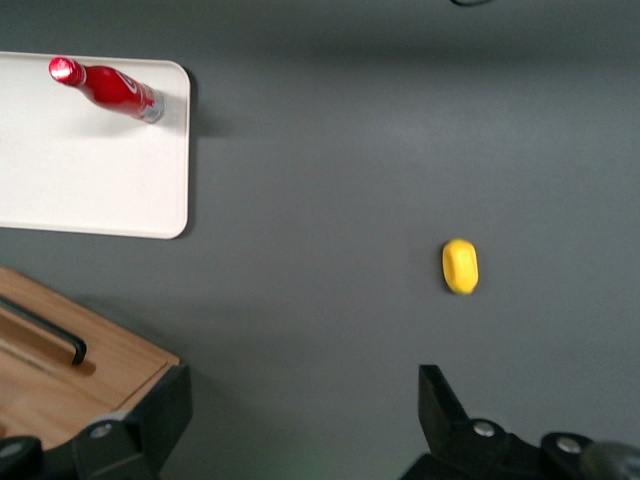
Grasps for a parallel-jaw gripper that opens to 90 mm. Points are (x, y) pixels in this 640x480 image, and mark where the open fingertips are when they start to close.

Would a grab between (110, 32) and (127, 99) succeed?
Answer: No

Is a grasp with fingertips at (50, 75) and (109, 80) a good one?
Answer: Yes

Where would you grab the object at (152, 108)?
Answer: [[81, 101], [91, 57]]

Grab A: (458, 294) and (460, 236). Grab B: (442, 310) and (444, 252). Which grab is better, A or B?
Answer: A

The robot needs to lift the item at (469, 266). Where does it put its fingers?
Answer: [[436, 268], [479, 263]]

